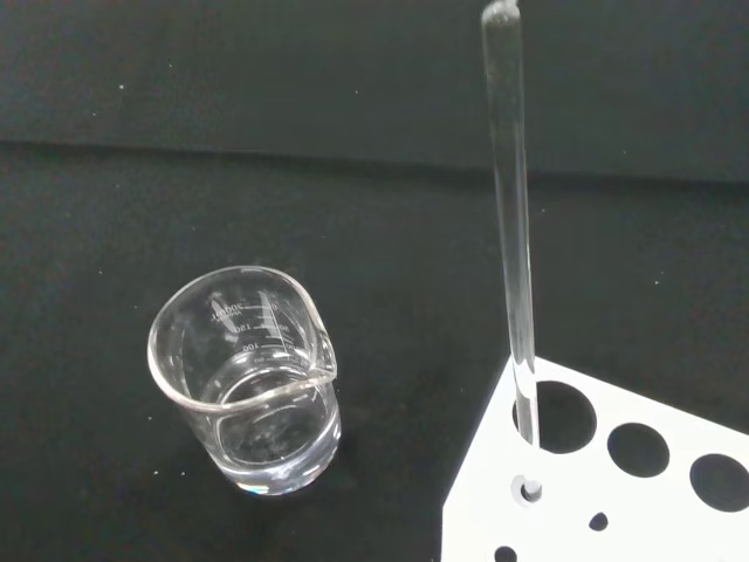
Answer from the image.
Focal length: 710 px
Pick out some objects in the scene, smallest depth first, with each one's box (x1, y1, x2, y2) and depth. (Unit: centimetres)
- glass stirring rod: [482, 0, 541, 501], 14.8 cm
- glass beaker: [147, 266, 341, 495], 34.7 cm

